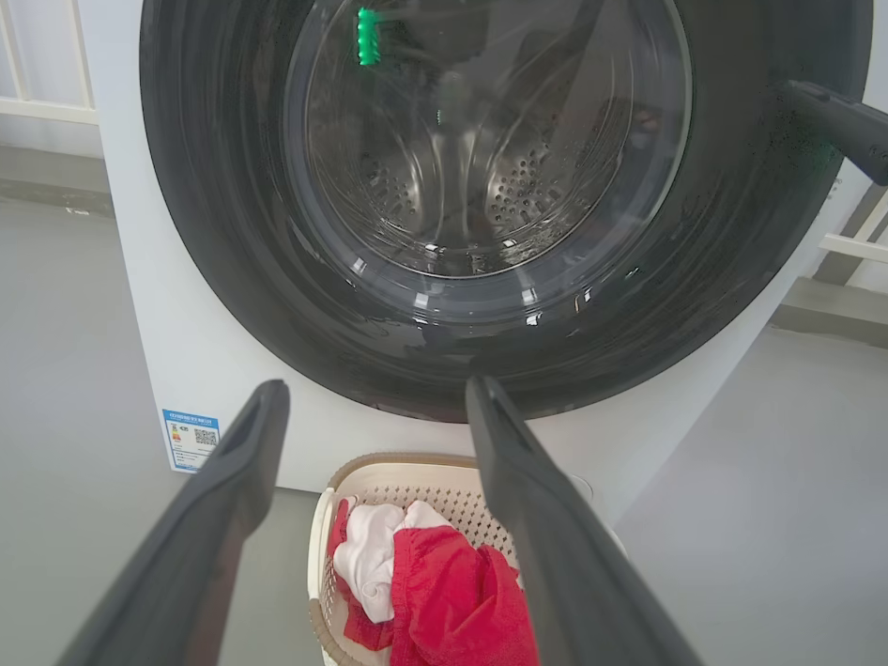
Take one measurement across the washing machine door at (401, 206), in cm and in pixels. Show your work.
True span ~ 47.8 cm
Edge pixels: (167, 206), (825, 206)
Span in pixels = 825 - 167 = 658 px
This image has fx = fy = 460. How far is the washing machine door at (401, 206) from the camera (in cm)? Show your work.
Depth = focal length * true span / span in pixels = 460 * 47.8 / 658 = 33.4 cm
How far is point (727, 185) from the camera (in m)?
0.314
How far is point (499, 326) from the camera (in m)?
0.425
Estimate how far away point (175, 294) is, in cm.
44.0
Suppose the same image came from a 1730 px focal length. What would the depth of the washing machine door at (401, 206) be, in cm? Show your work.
Depth = focal length * true span / span in pixels = 1730 * 47.8 / 658 = 125.7 cm
